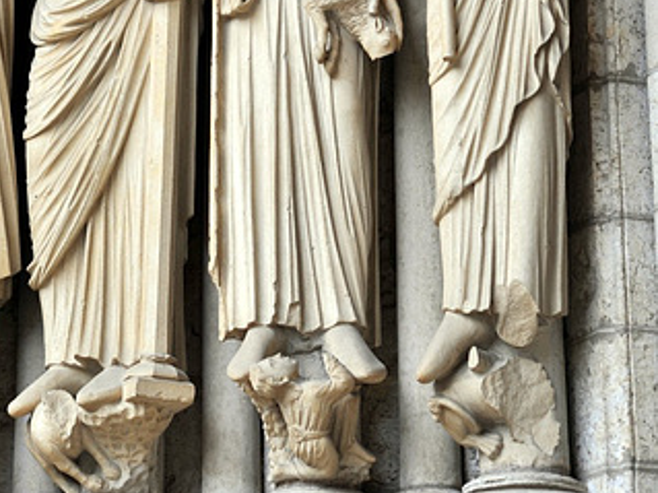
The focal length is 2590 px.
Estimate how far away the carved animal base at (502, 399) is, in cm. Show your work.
Edge pixels: (428, 406), (555, 406)
Physical size ≈ 27.6 cm
Apparent size = 555 − 428 = 127 px
Depth = focal length × physical size ÷ apparent size = 2590 × 27.6 ÷ 127 = 562.9 cm
